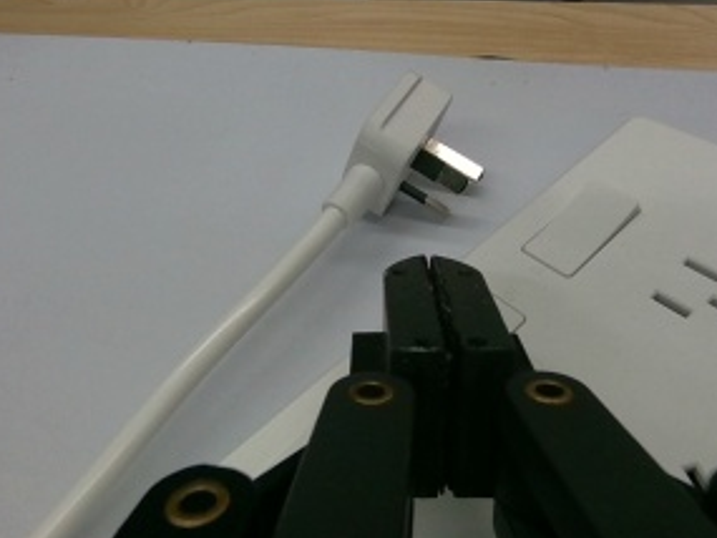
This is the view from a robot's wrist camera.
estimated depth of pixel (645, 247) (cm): 12.2
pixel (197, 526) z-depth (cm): 5.4
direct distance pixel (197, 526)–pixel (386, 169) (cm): 11.9
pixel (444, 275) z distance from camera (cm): 9.6
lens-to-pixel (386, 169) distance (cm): 15.7
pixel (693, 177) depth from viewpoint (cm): 13.4
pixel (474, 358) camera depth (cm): 7.3
